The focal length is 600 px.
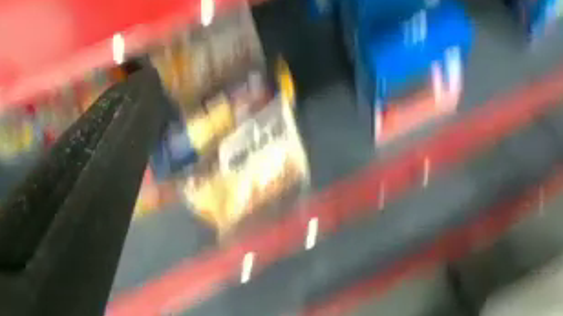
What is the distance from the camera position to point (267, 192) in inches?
21.78

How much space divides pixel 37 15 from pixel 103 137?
5.18 inches

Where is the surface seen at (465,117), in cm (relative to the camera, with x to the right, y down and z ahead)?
(18.8, -4.1, 59.0)

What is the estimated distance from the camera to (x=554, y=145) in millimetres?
969

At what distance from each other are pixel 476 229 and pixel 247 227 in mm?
595

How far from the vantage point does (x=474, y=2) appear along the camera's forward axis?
63.2 centimetres

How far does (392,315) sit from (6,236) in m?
1.036

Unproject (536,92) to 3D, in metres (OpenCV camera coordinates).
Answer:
(0.268, -0.069, 0.596)

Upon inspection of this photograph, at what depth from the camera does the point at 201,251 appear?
0.570 meters

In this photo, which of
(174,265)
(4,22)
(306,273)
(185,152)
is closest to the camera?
(4,22)

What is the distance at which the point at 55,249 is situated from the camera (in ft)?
0.285

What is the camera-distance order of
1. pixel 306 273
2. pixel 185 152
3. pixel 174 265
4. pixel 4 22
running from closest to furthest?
pixel 4 22
pixel 185 152
pixel 174 265
pixel 306 273

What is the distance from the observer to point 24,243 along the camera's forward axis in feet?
0.294

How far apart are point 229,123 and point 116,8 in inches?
9.16

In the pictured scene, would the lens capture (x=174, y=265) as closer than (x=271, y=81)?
No

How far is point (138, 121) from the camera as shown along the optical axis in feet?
0.385

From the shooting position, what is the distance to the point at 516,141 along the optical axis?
3.175 feet

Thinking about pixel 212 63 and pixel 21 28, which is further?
pixel 212 63

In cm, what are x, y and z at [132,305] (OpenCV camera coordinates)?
(-13.5, 13.6, 57.7)

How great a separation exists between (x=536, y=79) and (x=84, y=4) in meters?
0.508

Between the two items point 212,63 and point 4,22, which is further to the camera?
point 212,63

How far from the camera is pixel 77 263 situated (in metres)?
0.092
